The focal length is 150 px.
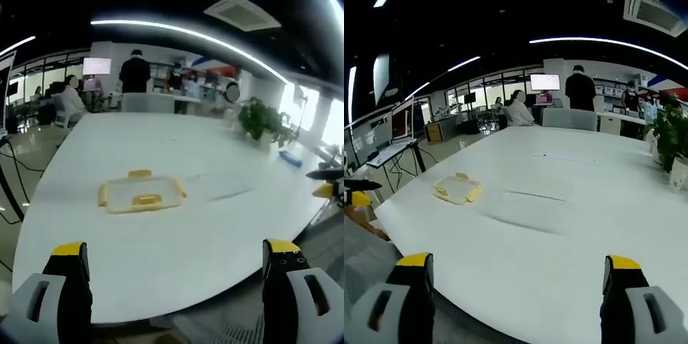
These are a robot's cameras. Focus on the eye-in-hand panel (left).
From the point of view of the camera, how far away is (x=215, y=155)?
609 mm

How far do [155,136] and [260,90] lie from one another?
20.172ft

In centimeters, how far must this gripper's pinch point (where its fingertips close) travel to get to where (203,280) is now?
15.2

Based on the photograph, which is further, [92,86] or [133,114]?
[92,86]

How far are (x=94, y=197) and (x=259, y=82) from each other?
21.761ft

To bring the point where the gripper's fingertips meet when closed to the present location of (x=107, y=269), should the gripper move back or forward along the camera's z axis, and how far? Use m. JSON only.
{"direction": "forward", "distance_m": 0.066}

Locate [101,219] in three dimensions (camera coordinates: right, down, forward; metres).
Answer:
(-0.143, 0.096, 0.273)

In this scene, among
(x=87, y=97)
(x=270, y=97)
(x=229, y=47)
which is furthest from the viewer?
(x=270, y=97)

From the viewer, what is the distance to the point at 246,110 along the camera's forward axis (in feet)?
2.645

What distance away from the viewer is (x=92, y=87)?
2345 millimetres

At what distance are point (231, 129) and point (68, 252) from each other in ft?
3.962

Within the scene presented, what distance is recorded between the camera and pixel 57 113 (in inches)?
68.82

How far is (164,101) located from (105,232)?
3.853 ft

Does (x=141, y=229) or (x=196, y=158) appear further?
(x=196, y=158)

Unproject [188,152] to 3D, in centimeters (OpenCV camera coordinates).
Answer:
(6.6, -7.5, 59.2)

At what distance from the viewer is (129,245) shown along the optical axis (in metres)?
0.238

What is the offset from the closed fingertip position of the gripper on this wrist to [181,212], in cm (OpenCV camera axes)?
(2.1, 3.7, 20.1)

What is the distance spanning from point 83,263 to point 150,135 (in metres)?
0.661

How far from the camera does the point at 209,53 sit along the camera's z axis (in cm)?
377.0

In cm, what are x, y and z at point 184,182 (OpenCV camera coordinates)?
(3.5, 2.9, 42.1)

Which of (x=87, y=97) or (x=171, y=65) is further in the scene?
(x=171, y=65)

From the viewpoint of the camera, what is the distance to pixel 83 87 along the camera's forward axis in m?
2.272

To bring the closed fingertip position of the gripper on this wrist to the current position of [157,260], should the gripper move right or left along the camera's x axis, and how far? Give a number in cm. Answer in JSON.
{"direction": "left", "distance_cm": 2.4}

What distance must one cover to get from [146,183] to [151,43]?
5158mm

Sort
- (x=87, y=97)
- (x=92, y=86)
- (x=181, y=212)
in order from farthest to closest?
(x=87, y=97) → (x=92, y=86) → (x=181, y=212)

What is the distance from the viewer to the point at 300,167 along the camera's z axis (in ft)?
2.323

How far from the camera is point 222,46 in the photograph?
331.4 cm
